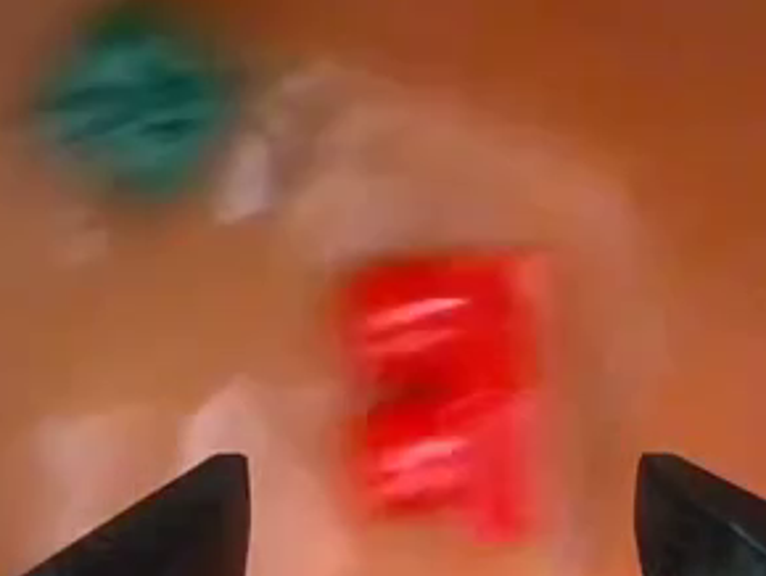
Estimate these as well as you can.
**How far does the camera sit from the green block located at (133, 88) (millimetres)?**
184 mm or so.

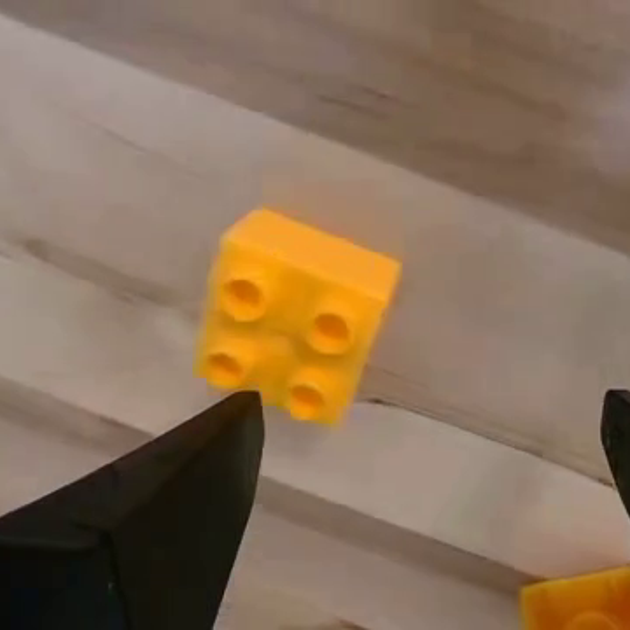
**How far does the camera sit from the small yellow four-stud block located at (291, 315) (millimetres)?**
99 mm or so.

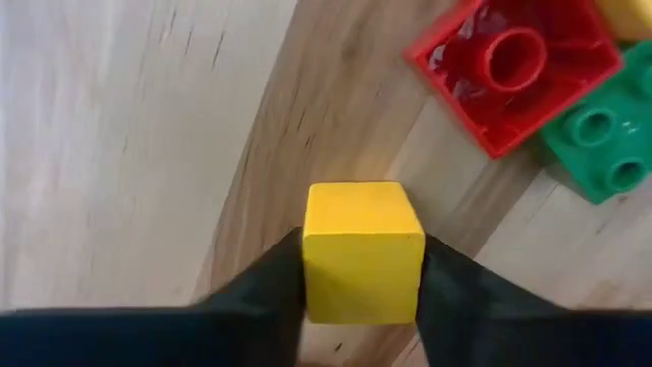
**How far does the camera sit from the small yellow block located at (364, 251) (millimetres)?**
81 mm or so.

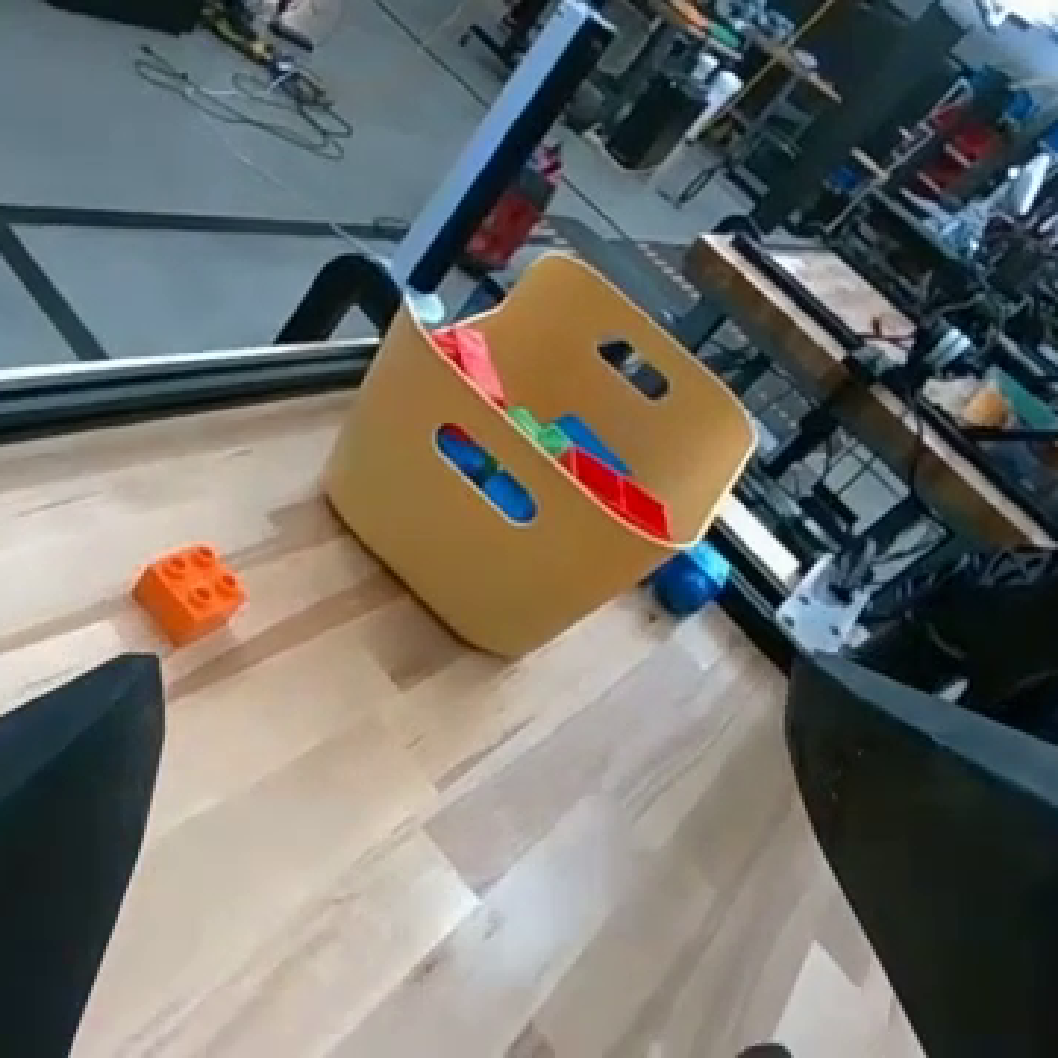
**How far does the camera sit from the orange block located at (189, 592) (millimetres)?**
388 mm or so.

